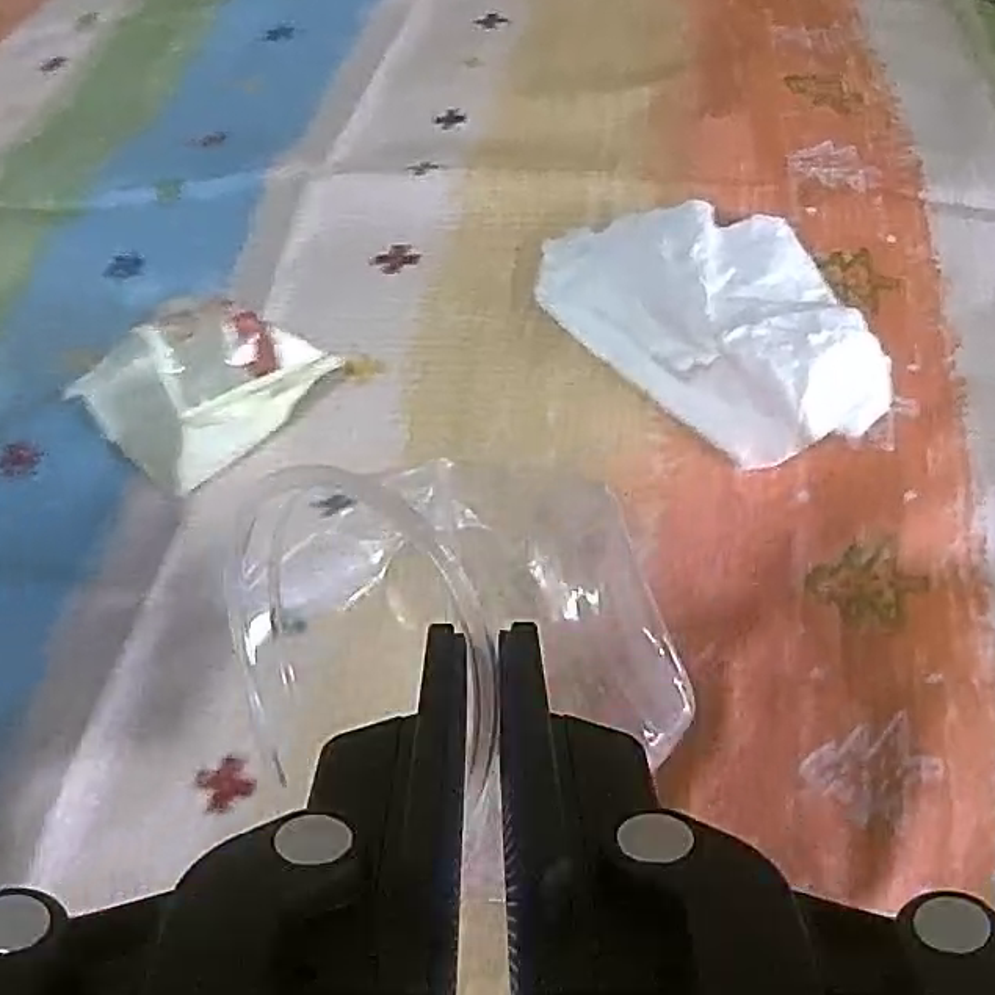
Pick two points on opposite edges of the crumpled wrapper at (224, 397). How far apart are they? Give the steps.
Actual size: about 6.4 cm
Opposite edges: (158, 318), (262, 443)
Size in the image = sqrt((262 - 158)^2 + (443 - 318)^2) = 163 px
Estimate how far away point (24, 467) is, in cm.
38.1
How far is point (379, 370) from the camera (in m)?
0.382
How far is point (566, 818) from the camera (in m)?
0.082
